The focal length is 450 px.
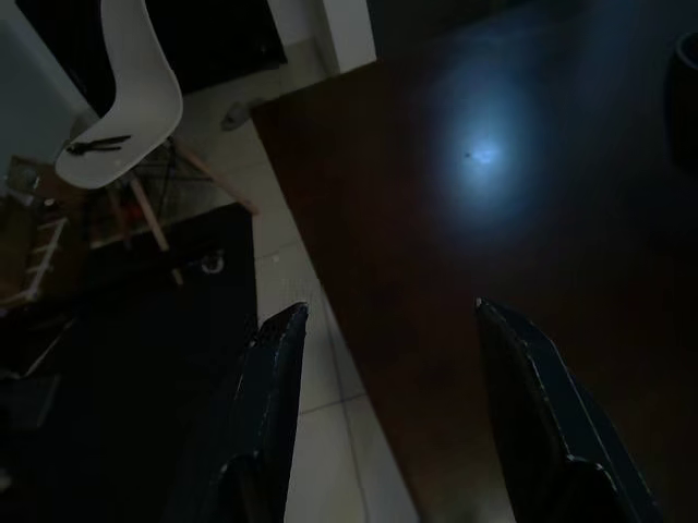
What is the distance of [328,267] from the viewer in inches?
13.47

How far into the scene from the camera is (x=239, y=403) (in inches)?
2.87

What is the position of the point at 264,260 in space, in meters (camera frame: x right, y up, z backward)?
(-0.240, -0.001, -1.205)

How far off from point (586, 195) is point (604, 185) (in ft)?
0.056

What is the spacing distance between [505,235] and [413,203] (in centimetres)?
7.9

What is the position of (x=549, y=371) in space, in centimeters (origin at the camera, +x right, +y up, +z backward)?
(3.5, -1.9, -7.8)

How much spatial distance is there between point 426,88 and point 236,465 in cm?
46.3

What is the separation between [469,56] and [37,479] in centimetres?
113.1

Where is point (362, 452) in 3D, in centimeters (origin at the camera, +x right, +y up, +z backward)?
(1.8, -36.7, -84.5)

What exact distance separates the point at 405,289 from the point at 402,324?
1.11 inches

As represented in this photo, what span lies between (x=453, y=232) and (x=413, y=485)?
179 millimetres

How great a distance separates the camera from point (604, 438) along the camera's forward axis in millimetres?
67

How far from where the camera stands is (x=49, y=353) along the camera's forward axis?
1.144 m

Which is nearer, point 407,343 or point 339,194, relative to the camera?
point 407,343

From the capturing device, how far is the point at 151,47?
3.458 feet

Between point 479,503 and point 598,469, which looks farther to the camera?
point 479,503

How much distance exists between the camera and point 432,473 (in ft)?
0.774

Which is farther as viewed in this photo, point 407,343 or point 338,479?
point 338,479

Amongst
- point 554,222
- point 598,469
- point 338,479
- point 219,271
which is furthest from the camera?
point 219,271

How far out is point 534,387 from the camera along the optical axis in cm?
7.6

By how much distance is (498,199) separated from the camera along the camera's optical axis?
34.9cm

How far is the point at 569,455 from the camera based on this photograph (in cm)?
6.5

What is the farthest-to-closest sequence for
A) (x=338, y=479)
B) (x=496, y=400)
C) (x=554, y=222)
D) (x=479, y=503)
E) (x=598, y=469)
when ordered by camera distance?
1. (x=338, y=479)
2. (x=554, y=222)
3. (x=479, y=503)
4. (x=496, y=400)
5. (x=598, y=469)
